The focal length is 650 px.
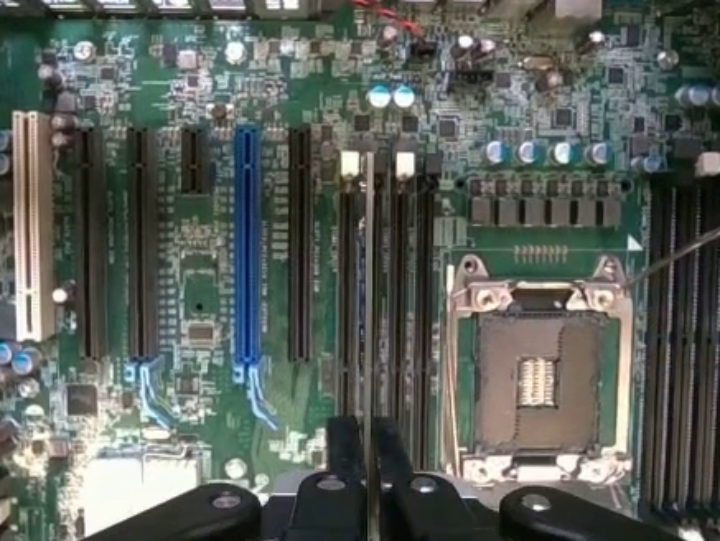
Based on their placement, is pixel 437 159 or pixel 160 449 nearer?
pixel 437 159

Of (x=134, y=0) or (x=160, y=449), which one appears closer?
(x=134, y=0)

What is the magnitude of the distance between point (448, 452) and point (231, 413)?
8.8 cm

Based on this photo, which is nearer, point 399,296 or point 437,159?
point 437,159

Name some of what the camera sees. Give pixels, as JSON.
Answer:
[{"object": "ram", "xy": [369, 315]}]

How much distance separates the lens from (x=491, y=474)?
26.7 centimetres

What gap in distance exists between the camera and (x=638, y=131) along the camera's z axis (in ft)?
0.858

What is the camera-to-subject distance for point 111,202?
247mm

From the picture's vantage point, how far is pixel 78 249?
9.37 inches

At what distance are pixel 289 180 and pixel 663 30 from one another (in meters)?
0.160

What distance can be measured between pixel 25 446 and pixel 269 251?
0.414 ft

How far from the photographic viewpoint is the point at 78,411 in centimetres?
25.5

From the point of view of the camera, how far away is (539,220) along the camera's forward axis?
0.258 meters

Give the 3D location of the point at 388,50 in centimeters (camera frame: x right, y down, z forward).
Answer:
(1.1, -8.6, 25.0)

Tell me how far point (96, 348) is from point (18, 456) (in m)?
0.059

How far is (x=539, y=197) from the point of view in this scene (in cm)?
26.0

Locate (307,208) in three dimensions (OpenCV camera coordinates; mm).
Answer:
(-20, -23, 244)

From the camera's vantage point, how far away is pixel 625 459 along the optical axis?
27.5cm
